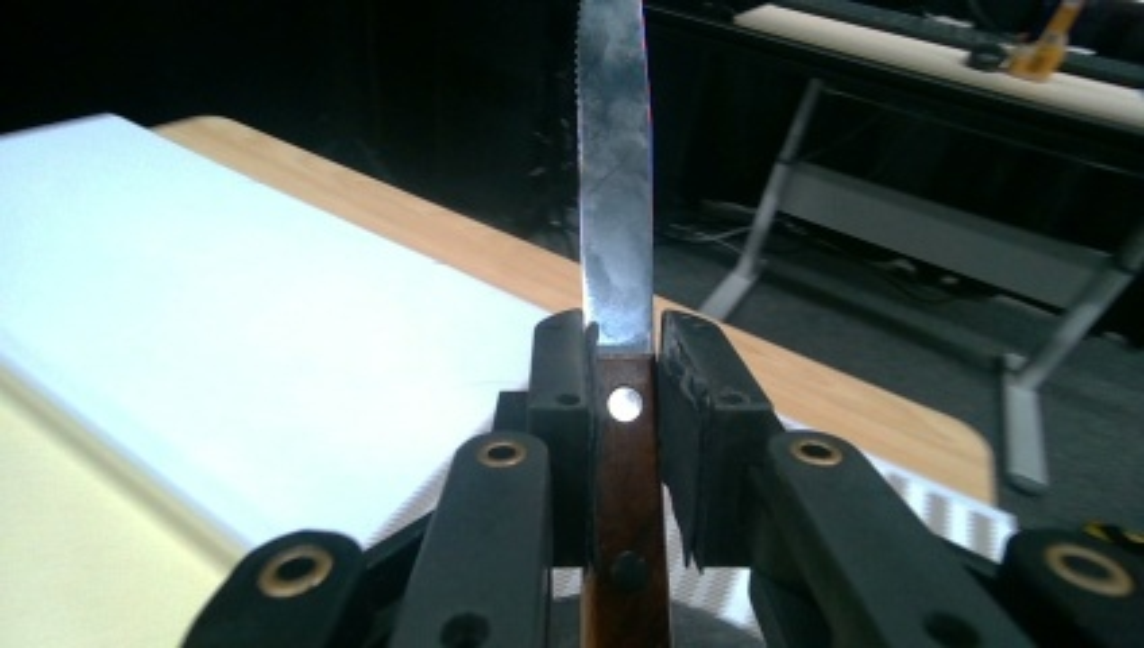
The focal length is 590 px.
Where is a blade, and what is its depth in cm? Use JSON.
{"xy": [621, 325], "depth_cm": 9.6}
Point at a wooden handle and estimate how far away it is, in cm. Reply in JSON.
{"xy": [624, 619], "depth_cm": 7.8}
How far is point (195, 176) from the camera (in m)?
0.50
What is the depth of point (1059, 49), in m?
0.94
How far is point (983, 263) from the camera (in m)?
1.42
